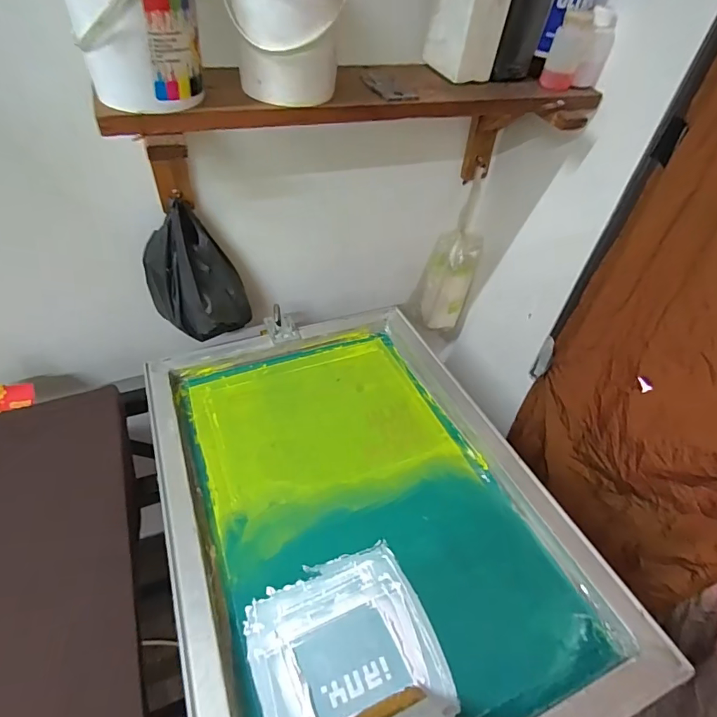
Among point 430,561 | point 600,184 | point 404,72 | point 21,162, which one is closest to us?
point 430,561

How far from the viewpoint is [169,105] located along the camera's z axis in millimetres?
460

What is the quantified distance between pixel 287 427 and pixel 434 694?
0.378m

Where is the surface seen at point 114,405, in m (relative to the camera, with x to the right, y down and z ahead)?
(-0.386, 0.075, 0.719)

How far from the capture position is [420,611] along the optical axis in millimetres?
509

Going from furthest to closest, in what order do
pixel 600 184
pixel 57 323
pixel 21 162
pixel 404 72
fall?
pixel 57 323, pixel 21 162, pixel 600 184, pixel 404 72

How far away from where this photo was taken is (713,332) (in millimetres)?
589

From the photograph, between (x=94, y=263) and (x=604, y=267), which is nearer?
(x=604, y=267)

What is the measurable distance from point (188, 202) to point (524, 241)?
0.605 m

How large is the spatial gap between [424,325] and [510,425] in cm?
30.0

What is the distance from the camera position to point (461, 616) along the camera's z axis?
51.1 cm

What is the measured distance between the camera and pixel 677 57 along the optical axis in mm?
553

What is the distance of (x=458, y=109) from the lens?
22.42 inches

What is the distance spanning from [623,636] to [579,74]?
71.9 cm

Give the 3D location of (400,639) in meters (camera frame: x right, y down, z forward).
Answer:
(0.045, 0.302, 0.488)

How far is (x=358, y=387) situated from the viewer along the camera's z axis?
2.469ft

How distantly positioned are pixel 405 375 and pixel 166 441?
0.392m

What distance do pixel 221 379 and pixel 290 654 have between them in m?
0.429

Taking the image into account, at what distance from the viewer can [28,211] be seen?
80.2cm

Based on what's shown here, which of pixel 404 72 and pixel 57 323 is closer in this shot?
pixel 404 72

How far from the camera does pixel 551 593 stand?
0.528 meters

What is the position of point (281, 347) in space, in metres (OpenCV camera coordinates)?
(-0.137, -0.019, 0.806)
